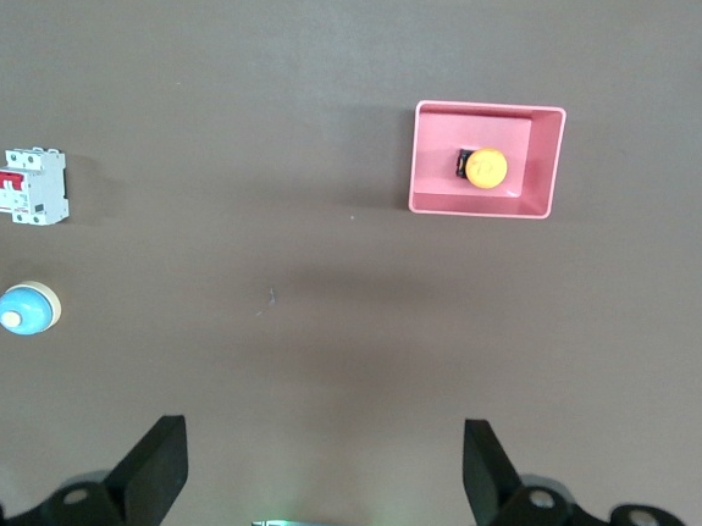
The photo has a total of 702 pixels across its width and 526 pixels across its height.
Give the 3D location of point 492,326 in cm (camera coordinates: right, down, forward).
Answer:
(17.8, 7.9, 58.8)

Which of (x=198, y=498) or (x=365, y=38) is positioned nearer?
(x=365, y=38)

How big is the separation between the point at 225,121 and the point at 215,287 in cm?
19.7

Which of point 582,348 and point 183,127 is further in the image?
point 582,348

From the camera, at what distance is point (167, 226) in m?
0.56

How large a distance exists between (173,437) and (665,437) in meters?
0.71

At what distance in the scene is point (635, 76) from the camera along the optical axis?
0.49m

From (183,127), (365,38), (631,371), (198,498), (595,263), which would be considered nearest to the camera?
(365,38)

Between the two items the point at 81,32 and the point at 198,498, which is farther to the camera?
the point at 198,498

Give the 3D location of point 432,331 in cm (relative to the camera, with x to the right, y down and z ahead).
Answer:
(10.3, 8.5, 59.1)

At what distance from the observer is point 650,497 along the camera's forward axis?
2.177 ft

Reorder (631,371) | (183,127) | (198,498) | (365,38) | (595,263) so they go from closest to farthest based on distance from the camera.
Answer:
1. (365,38)
2. (183,127)
3. (595,263)
4. (631,371)
5. (198,498)

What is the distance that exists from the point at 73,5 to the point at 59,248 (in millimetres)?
269

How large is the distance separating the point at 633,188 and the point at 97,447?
2.512ft

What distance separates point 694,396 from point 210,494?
0.68 meters

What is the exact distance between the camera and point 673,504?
2.187ft

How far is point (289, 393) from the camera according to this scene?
24.52 inches

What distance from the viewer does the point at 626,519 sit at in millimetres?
96

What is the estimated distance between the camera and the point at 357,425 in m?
0.64

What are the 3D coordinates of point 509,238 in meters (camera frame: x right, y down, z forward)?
(0.188, -0.029, 0.553)

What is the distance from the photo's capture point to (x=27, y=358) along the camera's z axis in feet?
2.02

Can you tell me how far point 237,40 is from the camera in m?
0.49

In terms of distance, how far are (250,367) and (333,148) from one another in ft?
0.98
